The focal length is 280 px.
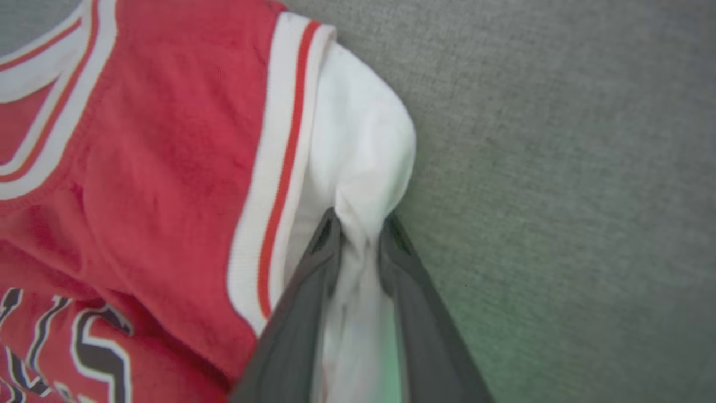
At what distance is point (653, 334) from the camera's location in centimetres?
7.1
